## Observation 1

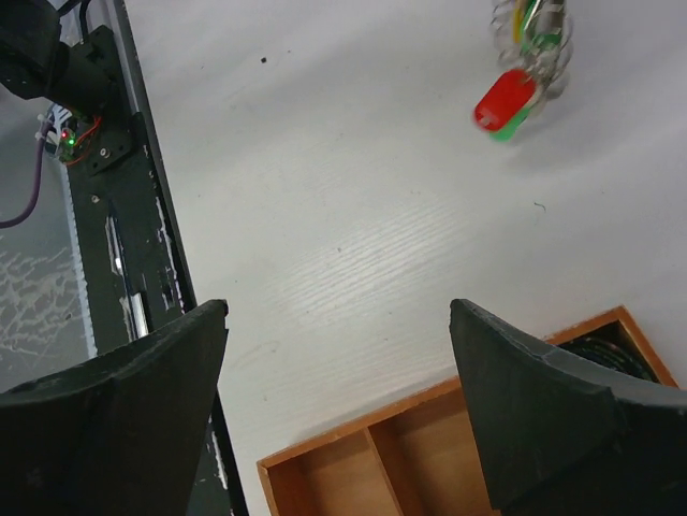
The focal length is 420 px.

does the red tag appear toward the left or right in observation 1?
right
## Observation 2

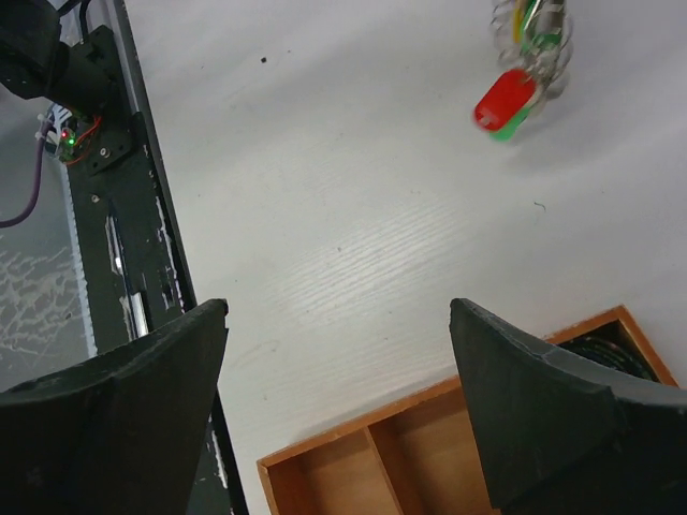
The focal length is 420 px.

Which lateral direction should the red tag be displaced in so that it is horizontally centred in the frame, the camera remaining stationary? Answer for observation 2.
left
